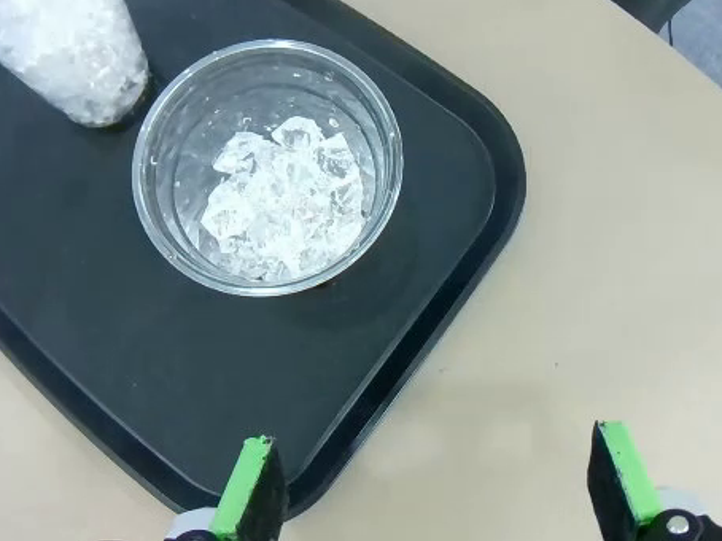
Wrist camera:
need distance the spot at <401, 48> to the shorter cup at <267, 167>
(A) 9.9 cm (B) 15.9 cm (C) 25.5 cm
(A) 9.9 cm
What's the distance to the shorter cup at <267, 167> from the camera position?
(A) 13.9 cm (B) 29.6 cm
(B) 29.6 cm
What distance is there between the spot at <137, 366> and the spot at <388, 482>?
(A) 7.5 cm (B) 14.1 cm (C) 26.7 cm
(B) 14.1 cm
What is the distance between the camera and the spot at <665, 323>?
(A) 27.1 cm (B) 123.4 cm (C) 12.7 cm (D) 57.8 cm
(A) 27.1 cm
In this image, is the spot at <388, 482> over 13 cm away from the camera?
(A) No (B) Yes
(B) Yes
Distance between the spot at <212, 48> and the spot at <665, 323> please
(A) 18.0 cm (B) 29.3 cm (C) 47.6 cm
(B) 29.3 cm
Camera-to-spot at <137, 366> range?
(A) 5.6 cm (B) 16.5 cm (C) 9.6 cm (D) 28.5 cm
(D) 28.5 cm
